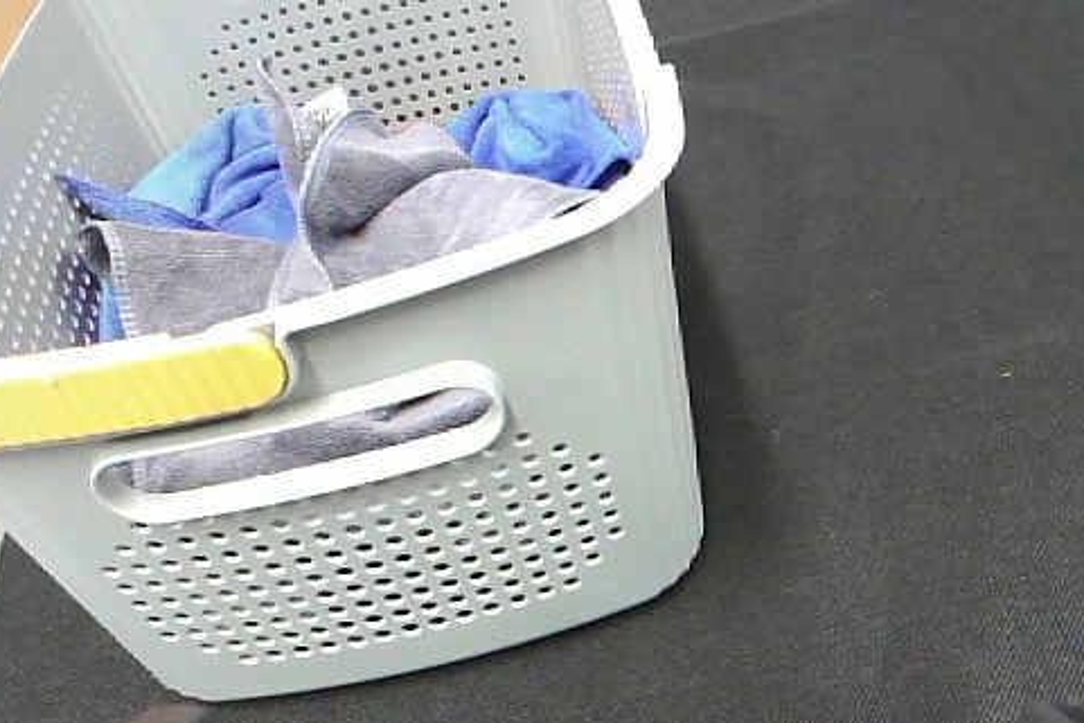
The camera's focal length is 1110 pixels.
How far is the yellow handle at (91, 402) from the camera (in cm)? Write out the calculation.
Physical span ≈ 2.5 cm
Edge pixels: (84, 348), (96, 436)
Span in pixels = √((96 − 84)² + (436 − 348)²) = 89 px
Depth = focal length × physical span ÷ span in pixels = 1110 × 2.5 ÷ 89 = 31.2 cm
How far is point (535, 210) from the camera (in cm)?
41.6
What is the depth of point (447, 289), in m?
0.295
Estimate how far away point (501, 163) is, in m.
0.505
